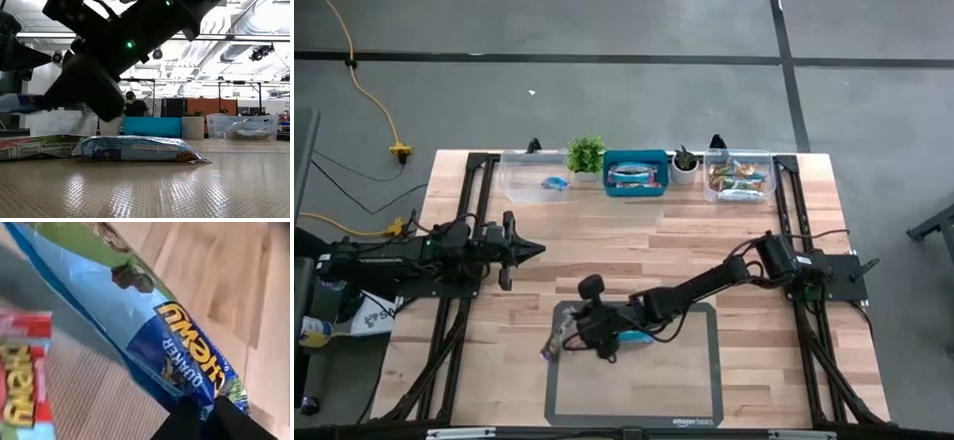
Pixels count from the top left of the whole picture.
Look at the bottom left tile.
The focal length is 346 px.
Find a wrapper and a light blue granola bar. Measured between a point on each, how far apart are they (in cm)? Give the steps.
Wrapper: at (193, 386), depth ≈ 10.1 cm
Light blue granola bar: at (101, 276), depth ≈ 10.3 cm
Offset in the image plane ≈ 4.3 cm
Depth offset = 10.3 - 10.1 = 0.2 cm
Straight-line distance = sqrt(offset in the image plane^2 + depth offset^2) = sqrt(4.3^2 + 0.2^2) = 4.3 cm
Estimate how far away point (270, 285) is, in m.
0.279
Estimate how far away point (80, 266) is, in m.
0.103
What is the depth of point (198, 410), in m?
0.093
